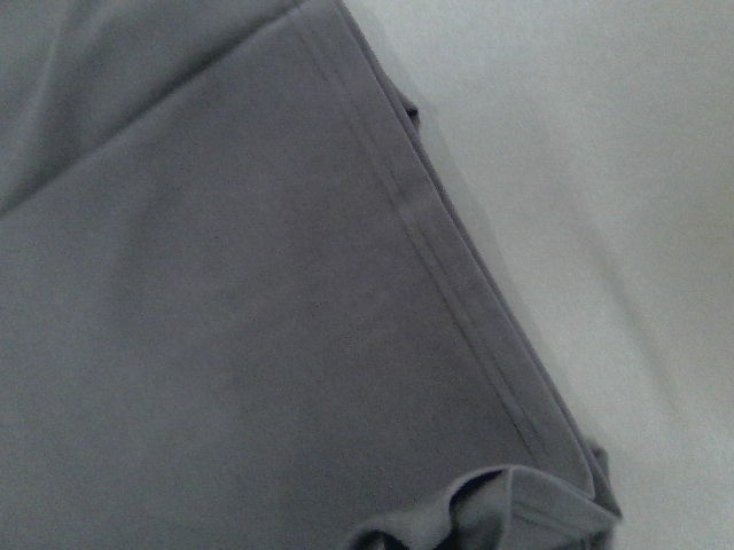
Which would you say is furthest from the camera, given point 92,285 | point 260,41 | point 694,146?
point 92,285

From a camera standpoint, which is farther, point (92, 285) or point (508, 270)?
point (92, 285)

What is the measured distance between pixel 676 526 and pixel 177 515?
0.228 m

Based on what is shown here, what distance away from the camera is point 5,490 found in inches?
10.88

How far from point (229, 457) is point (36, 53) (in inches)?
8.45

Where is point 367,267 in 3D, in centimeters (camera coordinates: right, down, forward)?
(0.0, -0.3, 23.5)

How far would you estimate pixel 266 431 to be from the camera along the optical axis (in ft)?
0.797

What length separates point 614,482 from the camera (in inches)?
9.12

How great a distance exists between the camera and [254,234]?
0.799 ft

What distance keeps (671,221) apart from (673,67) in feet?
0.209

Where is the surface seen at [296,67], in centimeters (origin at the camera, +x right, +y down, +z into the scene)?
(-3.2, -9.3, 23.9)

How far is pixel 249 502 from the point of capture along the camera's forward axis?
0.809ft

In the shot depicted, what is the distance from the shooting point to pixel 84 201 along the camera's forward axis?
0.256 m

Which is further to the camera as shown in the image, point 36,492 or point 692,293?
point 36,492

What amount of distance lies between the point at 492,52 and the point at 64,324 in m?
0.241

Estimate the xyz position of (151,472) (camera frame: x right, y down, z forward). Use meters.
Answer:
(-0.106, 0.098, 0.259)

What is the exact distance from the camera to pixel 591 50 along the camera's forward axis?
223 mm

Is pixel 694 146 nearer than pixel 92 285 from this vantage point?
Yes

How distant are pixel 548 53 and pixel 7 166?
26.0 centimetres

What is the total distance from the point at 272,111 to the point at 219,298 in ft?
0.292

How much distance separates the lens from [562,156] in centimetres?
22.8

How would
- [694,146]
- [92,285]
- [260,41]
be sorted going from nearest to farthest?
[694,146] < [260,41] < [92,285]

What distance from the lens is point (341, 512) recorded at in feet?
0.773
